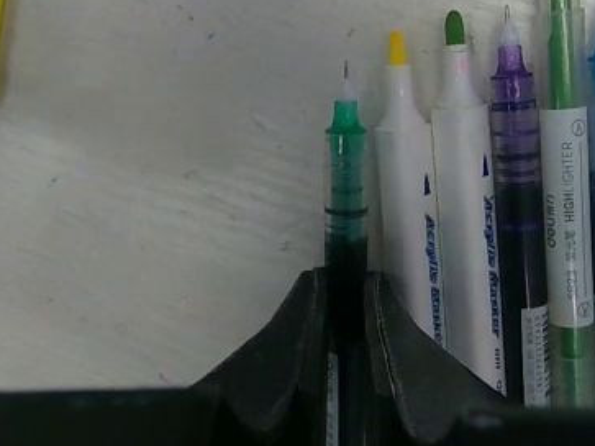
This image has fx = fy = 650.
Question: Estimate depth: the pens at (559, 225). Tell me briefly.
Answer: 0.135 metres, roughly.

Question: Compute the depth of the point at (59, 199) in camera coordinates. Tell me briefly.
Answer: I'd estimate 0.170 metres.

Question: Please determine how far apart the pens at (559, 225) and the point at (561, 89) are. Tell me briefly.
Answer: It comes to 0.029 metres.

